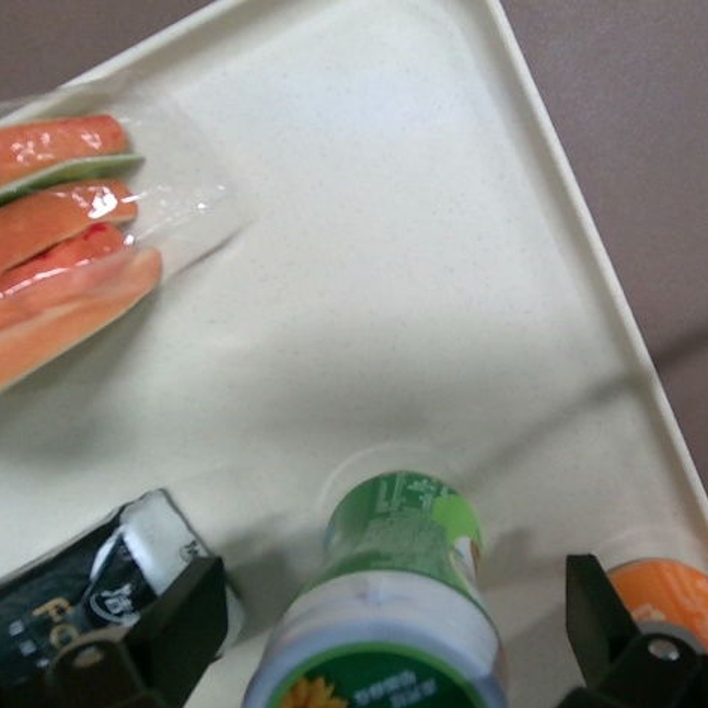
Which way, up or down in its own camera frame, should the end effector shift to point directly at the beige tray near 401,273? up
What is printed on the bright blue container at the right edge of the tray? That container is orange, not blue.
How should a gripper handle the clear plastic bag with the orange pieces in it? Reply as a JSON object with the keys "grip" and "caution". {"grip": "close gently around the bag and its contents", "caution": "avoid squeezing hard, which could crush the pieces or tear the thin plastic"}
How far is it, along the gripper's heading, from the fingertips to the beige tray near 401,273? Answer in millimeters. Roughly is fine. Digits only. 34
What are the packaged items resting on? An off-white speckled tray
